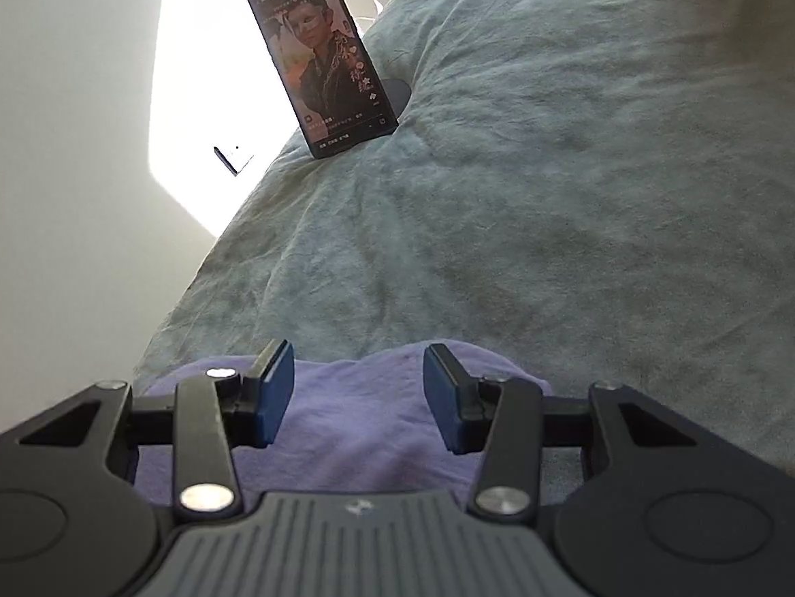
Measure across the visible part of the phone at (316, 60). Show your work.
Physical size ≈ 7.6 cm
Opposite edges: (279, 76), (361, 41)
Size in the image = √((361 - 279)² + (76 - 41)²) = 89 px
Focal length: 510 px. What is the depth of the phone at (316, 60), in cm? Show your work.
Distance from the camera = focal length · physical size / size in the image = 510 · 7.6 / 89 = 43.6 cm
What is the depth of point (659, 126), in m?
0.236
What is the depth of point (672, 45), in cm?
26.8
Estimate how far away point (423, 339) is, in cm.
23.5
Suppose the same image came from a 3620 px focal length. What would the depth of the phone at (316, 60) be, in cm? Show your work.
Distance from the camera = focal length · physical size / size in the image = 3620 · 7.6 / 89 = 309.1 cm
